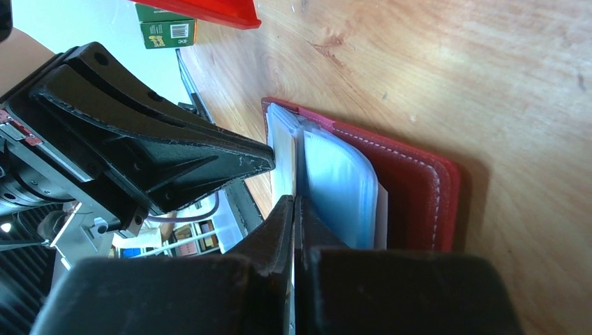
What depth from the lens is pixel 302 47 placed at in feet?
0.472

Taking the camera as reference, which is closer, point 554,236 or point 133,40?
point 554,236

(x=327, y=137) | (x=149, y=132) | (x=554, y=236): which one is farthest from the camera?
(x=149, y=132)

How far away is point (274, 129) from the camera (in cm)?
17.8

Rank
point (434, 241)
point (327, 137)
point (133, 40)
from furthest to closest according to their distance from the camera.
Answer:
point (133, 40) > point (327, 137) > point (434, 241)

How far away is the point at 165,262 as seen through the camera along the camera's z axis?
0.034 metres

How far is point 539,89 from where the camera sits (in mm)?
59

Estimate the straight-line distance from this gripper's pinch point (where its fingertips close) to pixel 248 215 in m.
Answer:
0.228

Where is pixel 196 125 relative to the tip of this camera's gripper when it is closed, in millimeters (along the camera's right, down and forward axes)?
(-52, -42, 29)

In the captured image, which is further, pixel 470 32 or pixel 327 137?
pixel 327 137

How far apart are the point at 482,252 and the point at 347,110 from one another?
0.226 ft

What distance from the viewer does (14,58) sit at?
149 mm

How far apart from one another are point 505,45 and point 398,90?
1.31 inches

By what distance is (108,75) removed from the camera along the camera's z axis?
0.161m

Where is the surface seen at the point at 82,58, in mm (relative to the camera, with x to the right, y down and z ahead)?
(-108, -55, 151)

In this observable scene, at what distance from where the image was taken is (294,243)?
87 mm

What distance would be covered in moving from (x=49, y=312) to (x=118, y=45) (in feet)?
2.437

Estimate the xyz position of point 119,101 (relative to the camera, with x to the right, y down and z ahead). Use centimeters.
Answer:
(-9.7, -3.6, 16.5)

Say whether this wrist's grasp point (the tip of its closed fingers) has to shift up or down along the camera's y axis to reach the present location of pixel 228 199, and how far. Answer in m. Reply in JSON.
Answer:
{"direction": "down", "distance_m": 0.033}

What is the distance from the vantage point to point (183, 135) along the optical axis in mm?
169

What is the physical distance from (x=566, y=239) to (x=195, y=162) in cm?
16.9

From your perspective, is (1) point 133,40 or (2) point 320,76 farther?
(1) point 133,40

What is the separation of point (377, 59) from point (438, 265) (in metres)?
0.081

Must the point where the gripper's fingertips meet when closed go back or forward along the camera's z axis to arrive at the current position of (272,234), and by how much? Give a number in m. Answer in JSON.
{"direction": "back", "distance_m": 0.057}

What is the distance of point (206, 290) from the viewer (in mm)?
32

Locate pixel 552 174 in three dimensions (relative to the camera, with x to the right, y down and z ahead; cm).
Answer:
(5.3, 0.2, 6.0)
